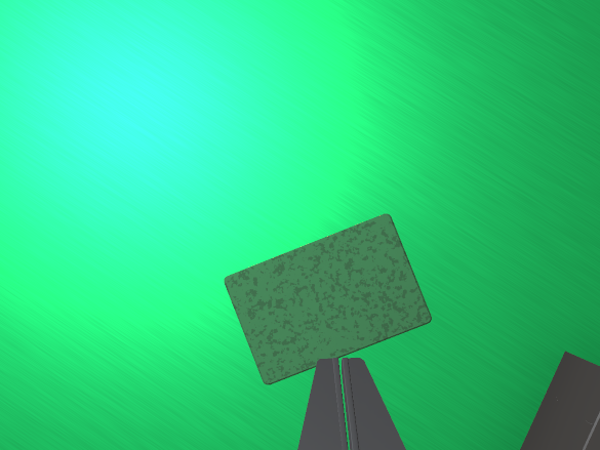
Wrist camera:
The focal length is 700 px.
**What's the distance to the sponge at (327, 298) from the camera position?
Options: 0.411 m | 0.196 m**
0.411 m

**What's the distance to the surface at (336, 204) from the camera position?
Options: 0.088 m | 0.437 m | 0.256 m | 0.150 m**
0.437 m

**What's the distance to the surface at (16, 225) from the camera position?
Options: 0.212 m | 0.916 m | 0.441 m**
0.441 m

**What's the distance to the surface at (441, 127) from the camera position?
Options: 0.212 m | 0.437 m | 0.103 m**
0.437 m

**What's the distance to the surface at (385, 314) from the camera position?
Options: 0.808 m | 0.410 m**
0.410 m

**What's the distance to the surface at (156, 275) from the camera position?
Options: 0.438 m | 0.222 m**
0.438 m

